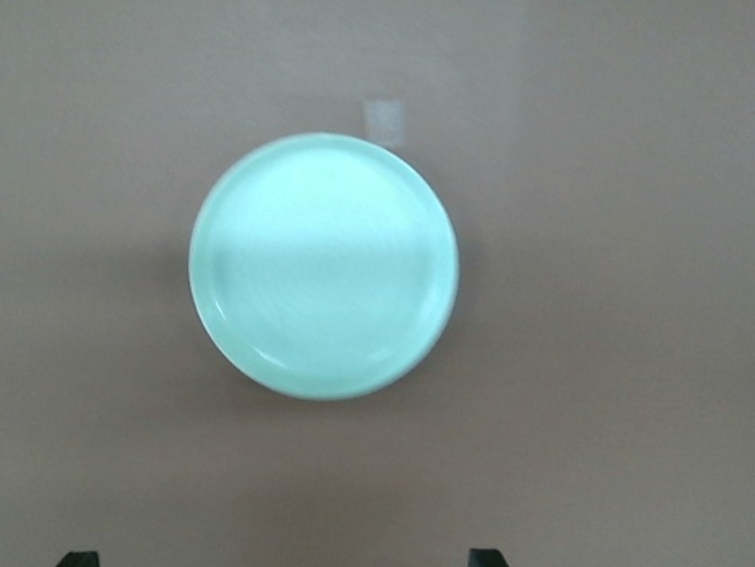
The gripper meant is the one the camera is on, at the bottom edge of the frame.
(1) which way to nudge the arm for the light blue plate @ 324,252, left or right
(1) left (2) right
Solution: 2
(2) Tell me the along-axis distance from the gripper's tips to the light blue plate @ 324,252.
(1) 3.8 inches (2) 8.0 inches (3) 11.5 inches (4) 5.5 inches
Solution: 3
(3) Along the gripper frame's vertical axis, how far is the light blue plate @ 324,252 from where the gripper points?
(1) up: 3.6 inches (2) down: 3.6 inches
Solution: 1
